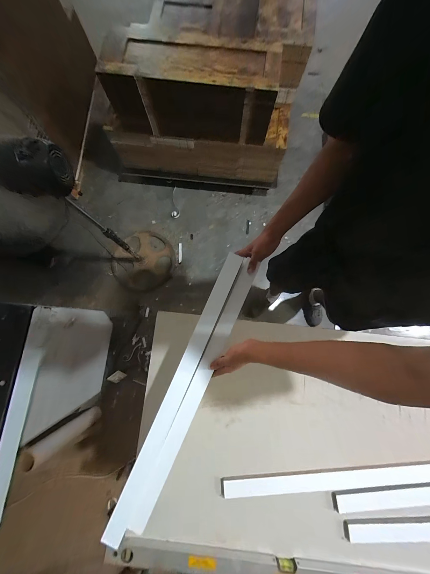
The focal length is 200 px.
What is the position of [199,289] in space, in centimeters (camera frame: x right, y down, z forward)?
(-11.3, 1.7, 152.1)

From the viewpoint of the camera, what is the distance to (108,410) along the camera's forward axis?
52.64 inches

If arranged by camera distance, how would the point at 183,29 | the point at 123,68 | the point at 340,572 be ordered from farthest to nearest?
the point at 183,29 > the point at 123,68 > the point at 340,572

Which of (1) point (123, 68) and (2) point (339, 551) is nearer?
(2) point (339, 551)

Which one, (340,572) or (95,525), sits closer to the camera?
(340,572)

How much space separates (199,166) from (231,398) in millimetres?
1343

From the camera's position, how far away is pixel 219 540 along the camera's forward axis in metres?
0.571

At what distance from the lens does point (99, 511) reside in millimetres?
1294

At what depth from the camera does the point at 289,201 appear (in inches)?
20.86

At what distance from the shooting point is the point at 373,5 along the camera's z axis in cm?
147.8

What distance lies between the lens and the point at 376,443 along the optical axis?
62.4 centimetres

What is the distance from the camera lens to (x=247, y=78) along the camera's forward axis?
886 millimetres

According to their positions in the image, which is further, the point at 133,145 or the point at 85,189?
the point at 85,189

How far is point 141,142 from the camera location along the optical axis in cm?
117.8

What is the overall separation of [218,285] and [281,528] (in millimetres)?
725

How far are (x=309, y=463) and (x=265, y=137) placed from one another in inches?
57.71

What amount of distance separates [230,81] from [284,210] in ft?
2.411

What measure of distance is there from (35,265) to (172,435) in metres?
1.320

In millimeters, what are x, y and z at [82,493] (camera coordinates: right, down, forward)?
(-853, 1325, 1315)

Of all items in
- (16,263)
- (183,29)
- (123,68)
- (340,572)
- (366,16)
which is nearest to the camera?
(340,572)

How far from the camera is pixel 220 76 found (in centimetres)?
85.6

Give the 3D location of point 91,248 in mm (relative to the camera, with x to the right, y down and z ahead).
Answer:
(-840, -260, 1387)

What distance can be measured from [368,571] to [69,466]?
164.2cm
